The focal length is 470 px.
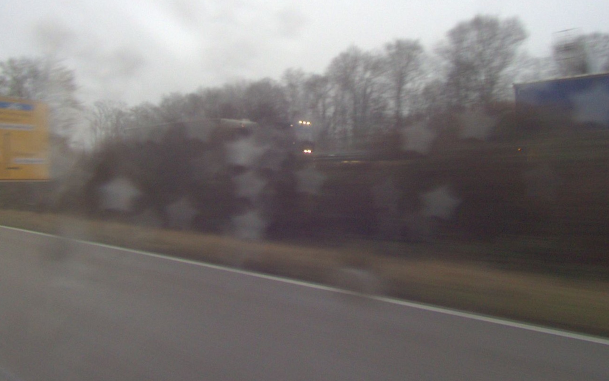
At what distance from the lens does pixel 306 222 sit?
1308cm

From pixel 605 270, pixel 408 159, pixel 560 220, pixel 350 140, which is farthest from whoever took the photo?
pixel 350 140

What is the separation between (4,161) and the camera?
68.5 ft

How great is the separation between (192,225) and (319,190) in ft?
16.4

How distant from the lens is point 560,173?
957cm

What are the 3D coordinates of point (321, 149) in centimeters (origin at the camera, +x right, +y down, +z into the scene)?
(54, -133, 1573)

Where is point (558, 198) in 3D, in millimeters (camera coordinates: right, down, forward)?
(4938, 134, 9499)

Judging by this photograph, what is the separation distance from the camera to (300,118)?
1564cm

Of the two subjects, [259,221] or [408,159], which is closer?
[408,159]

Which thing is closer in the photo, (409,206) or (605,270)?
(605,270)

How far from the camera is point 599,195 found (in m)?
8.49

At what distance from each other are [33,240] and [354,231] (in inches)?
305

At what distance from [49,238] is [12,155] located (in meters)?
13.0

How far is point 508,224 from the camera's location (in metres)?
10.2

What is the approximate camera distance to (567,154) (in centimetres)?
909

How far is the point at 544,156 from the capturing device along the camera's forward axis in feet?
31.9

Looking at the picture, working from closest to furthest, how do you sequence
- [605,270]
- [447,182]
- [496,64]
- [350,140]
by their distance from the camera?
[605,270] < [447,182] < [350,140] < [496,64]

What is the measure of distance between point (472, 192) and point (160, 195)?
11.0 metres

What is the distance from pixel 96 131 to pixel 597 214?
21.3 metres

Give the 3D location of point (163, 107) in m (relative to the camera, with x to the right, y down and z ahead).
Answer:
(-5.48, -3.13, 17.87)

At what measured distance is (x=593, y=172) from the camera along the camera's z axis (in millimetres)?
9232

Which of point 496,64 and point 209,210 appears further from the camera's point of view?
point 496,64

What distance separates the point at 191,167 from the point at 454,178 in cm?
882
